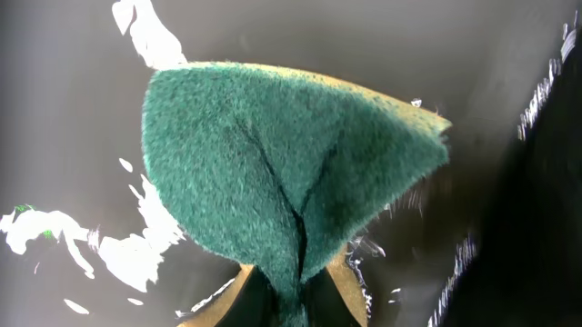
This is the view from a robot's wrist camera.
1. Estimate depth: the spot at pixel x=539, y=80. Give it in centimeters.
~9.4 cm
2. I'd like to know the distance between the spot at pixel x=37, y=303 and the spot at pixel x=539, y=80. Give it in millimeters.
~191 mm
